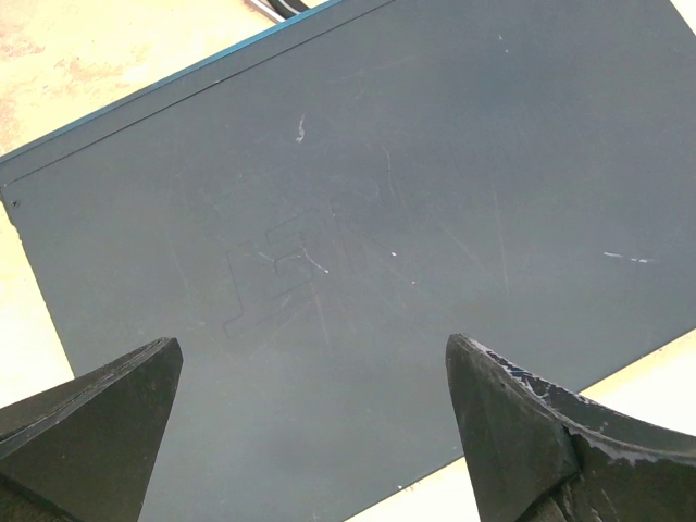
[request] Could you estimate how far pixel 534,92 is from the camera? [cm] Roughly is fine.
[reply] 30 centimeters.
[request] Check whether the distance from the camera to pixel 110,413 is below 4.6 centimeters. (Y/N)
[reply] N.
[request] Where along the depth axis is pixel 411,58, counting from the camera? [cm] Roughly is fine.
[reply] 30 centimeters.
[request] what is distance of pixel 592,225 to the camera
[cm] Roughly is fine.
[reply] 28 centimeters.
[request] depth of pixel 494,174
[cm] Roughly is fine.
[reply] 29 centimeters.
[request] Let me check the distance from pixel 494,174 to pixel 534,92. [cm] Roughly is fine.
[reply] 6 centimeters.
